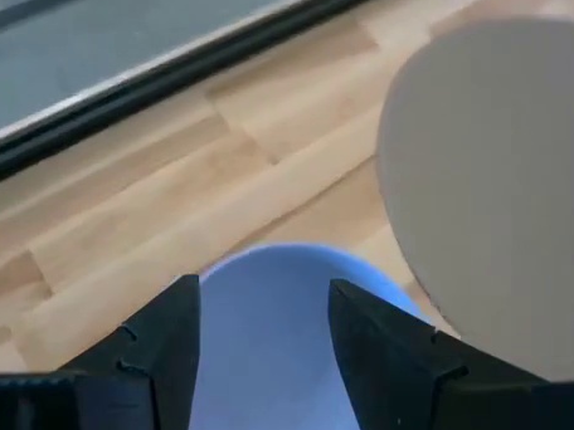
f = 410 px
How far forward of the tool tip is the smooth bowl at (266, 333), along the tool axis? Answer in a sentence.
The smooth bowl at (266, 333) lies ahead of the gripper tips, along the gripper axis, by 115 mm.
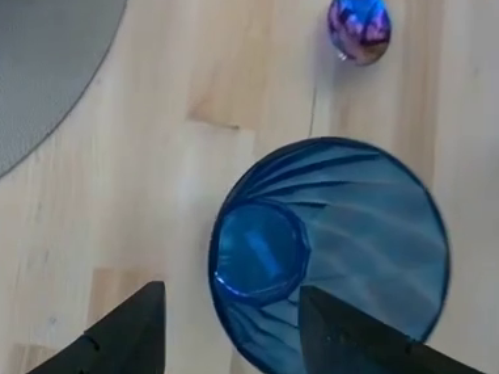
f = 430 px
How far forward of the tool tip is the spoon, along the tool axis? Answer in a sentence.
The spoon lies ahead of the gripper tips, along the gripper axis, by 176 mm.
